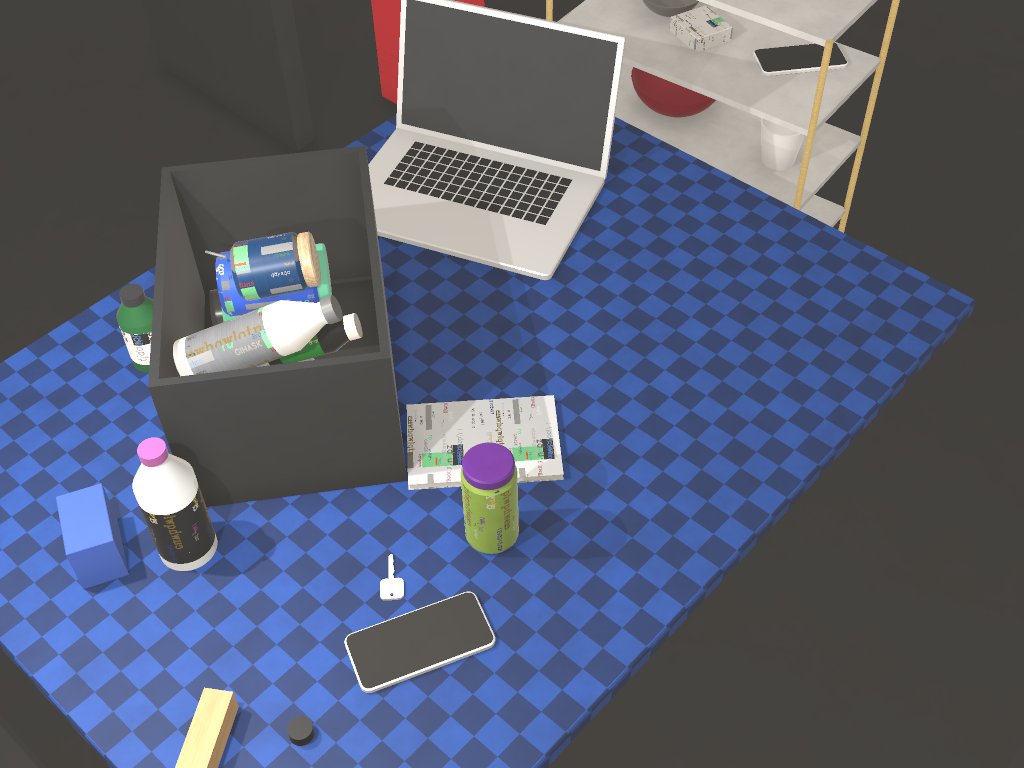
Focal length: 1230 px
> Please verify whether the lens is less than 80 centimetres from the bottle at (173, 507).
no
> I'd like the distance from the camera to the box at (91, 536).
Somewhere near 137 centimetres.
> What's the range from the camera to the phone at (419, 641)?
The depth is 134 centimetres.
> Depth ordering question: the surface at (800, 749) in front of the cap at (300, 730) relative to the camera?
no
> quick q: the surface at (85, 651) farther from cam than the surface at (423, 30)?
no
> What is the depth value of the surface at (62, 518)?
Around 139 centimetres.
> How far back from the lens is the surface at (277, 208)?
That's 163 centimetres.
